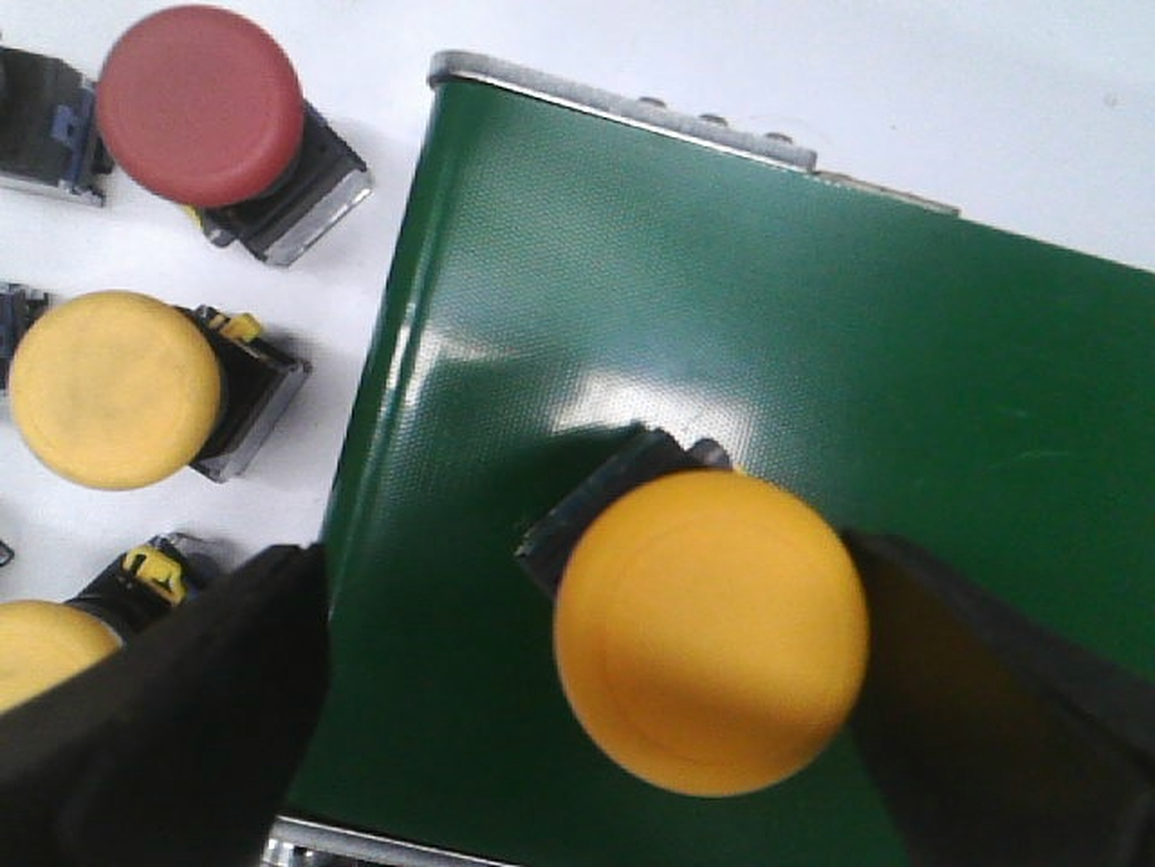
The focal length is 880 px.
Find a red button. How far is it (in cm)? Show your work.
Position in the image: (199, 91)
Endpoints: (132, 175), (270, 37)
Size in the image = sqrt((270 - 132)^2 + (175 - 37)^2) = 195 px
True size ≈ 3.7 cm
Distance from the camera = focal length * true size / size in the image = 880 * 3.7 / 195 = 16.7 cm
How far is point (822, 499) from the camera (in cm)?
18.3
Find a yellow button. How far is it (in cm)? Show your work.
Position in the image: (711, 631)
Endpoints: (660, 786), (762, 481)
Size in the image = sqrt((762 - 660)^2 + (786 - 481)^2) = 322 px
True size ≈ 3.9 cm
Distance from the camera = focal length * true size / size in the image = 880 * 3.9 / 322 = 10.7 cm
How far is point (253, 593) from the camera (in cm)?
9.6
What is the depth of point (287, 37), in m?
0.241
